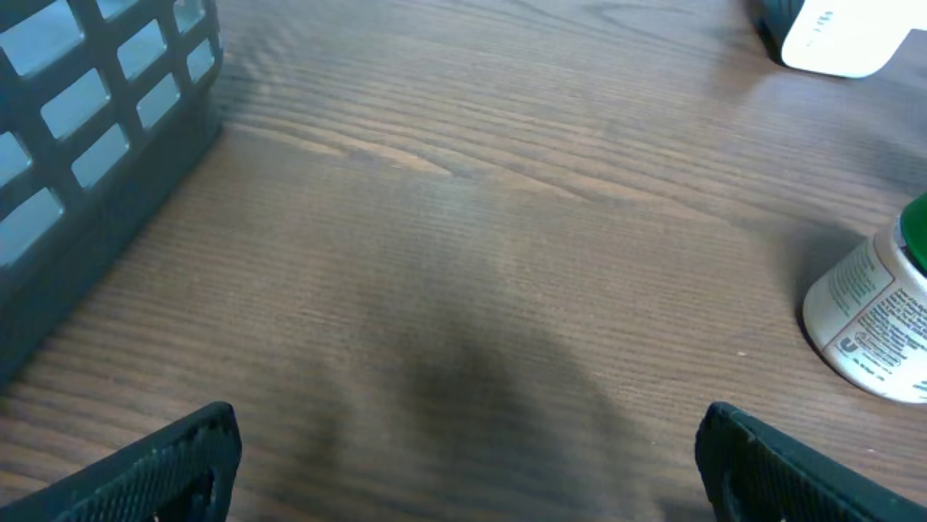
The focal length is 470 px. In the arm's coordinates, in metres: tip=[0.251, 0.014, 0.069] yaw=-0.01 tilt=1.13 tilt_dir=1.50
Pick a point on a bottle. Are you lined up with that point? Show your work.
Bottle: at (863, 311)
Going straight down, the gripper lands at: (433, 508)
Error right in the picture ≈ 0.171 m
Error up in the picture ≈ 0.071 m
Picture right, in the arm's axes = (cos(yaw), sin(yaw)) = (cos(-0.01), sin(-0.01)) = (1.000, -0.010)
Picture up, in the arm's axes = (-sin(yaw), cos(yaw)) = (0.010, 1.000)
Move = error right × picture right + error up × picture up = 0.171 × (1.000, -0.010) + 0.071 × (0.010, 1.000) = (0.172, 0.069) m
New position = tip + move = (0.251, 0.014) + (0.172, 0.069) = (0.423, 0.083) m
Length of the move = √(0.172² + 0.069²) = 0.185 m
Lined up (within 0.02 m)? 0.185 ≥ 0.02, so no
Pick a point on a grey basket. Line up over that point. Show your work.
Grey basket: at (110, 63)
Going straight down, the gripper lands at: (433, 508)
Error right in the picture ≈ -0.122 m
Error up in the picture ≈ 0.118 m
Picture right, in the arm's axes = (cos(yaw), sin(yaw)) = (cos(-0.01), sin(-0.01)) = (1.000, -0.010)
Picture up, in the arm's axes = (-sin(yaw), cos(yaw)) = (0.010, 1.000)
Move = error right × picture right + error up × picture up = -0.122 × (1.000, -0.010) + 0.118 × (0.010, 1.000) = (-0.121, 0.119) m
New position = tip + move = (0.251, 0.014) + (-0.121, 0.119) = (0.130, 0.133) m
Length of the move = √((-0.121)² + 0.119²) = 0.170 m
Lined up already (within 0.02 m)? 0.170 ≥ 0.02, so no
